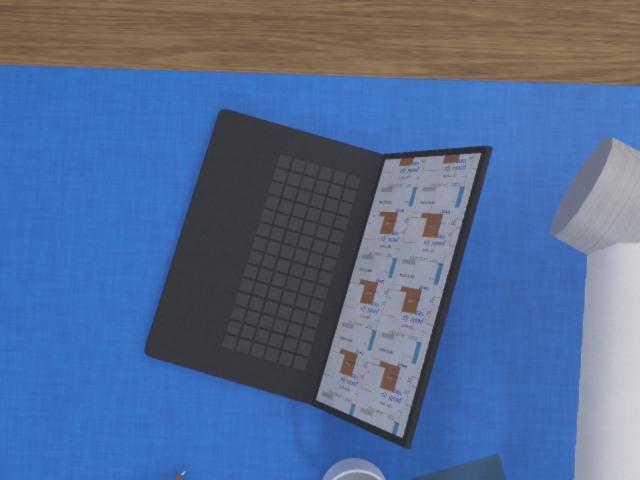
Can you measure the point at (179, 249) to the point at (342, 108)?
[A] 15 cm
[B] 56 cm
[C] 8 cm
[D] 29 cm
[D]
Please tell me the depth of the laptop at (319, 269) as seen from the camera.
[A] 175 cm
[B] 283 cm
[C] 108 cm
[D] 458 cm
[C]
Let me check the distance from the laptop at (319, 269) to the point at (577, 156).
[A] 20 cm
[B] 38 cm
[B]
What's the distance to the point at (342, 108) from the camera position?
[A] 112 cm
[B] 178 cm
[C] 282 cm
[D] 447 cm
[A]
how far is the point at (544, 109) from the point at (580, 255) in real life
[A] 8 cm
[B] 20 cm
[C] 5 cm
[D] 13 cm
[B]
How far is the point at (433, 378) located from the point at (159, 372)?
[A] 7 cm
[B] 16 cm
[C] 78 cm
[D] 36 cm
[D]
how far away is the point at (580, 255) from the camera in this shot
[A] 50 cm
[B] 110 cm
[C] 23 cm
[B]
